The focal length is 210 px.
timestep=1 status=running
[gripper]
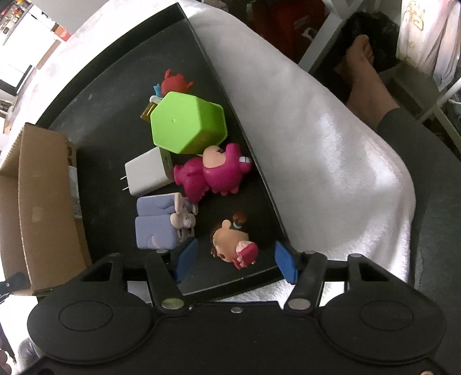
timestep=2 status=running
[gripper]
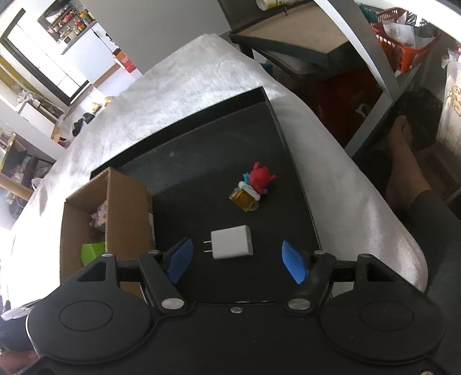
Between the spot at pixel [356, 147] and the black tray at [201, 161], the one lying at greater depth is the spot at pixel [356, 147].
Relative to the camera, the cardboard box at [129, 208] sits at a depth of 256 mm.
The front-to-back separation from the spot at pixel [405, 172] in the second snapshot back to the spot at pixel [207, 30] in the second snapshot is 854 mm.
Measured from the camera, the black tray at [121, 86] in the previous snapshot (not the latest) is 228 mm away.
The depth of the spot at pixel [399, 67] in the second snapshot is 276 mm.
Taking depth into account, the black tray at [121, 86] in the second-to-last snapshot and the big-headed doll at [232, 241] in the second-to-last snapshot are 240 mm apart.
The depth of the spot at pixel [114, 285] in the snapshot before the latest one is 61 mm.
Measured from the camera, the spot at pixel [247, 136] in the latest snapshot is 306 mm away.
